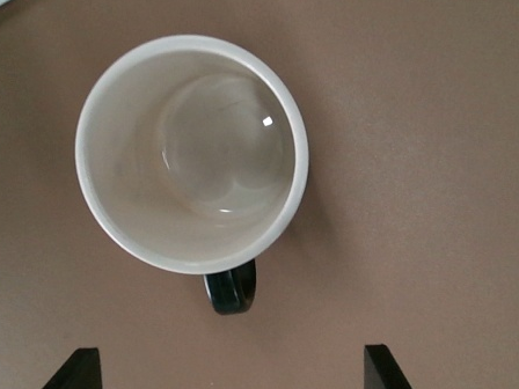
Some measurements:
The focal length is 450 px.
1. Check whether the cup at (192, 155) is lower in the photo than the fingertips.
No
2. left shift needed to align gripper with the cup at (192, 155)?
Yes
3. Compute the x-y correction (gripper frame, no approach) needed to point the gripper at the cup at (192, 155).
Left 3.0 cm / up 6.7 cm
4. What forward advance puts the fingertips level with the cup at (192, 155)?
11.0 cm
